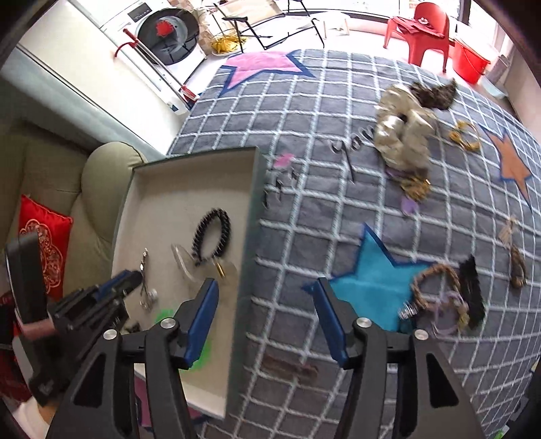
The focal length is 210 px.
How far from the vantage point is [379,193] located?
0.623 feet

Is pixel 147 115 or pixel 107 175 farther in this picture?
pixel 147 115

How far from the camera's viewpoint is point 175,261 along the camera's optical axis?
0.236 metres

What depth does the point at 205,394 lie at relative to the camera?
7.20 inches

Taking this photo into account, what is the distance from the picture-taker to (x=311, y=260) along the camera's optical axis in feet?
0.640

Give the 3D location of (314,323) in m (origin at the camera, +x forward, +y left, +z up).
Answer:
(0.180, -0.047, -0.088)

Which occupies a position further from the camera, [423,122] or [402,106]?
[402,106]

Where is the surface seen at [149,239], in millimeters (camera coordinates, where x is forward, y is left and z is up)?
(257, 159, -12)

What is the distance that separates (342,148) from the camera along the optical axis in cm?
21.2

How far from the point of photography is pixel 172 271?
0.234m

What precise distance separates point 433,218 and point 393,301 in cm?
9.7

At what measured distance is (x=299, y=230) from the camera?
20.5 cm

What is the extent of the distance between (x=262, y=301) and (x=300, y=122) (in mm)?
217

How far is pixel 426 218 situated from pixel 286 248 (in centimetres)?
15.5

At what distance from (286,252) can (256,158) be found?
98 millimetres

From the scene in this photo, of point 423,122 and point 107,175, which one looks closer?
point 423,122

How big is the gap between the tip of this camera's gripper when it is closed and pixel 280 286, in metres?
0.072

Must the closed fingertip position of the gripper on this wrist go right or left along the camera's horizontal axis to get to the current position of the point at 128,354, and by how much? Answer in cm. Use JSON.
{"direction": "left", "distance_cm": 5.7}

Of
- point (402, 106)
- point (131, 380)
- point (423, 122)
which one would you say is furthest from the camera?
point (402, 106)

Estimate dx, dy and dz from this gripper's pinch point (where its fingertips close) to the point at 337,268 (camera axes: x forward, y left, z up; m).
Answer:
(0.057, -0.068, 0.001)

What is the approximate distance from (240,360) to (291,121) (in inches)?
11.22

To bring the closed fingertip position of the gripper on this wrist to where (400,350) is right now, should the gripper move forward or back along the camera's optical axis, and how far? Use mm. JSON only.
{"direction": "back", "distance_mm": 69}

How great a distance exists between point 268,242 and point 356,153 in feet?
0.462

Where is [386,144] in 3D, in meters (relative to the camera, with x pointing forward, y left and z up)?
(0.180, -0.130, 0.091)

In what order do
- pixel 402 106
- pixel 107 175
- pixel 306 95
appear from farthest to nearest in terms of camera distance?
pixel 107 175, pixel 306 95, pixel 402 106

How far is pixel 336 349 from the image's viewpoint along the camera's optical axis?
71 mm

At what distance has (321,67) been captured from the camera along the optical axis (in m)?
0.256
